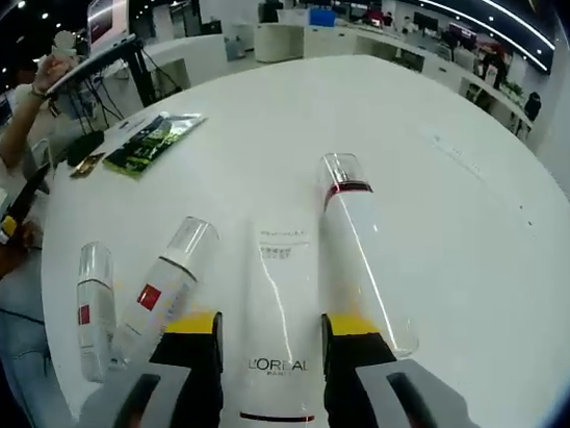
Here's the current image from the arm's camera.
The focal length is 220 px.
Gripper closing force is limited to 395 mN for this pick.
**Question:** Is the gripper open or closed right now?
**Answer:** Open, around a tube

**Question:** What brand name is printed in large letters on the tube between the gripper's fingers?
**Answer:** L'Oréal

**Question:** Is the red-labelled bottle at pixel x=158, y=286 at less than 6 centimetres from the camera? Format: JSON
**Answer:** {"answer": false}

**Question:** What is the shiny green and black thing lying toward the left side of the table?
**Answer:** It looks like a shiny foil packet.

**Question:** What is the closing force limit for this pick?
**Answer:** 395 mN

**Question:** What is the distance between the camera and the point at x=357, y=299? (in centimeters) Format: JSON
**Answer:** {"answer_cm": 11.8}

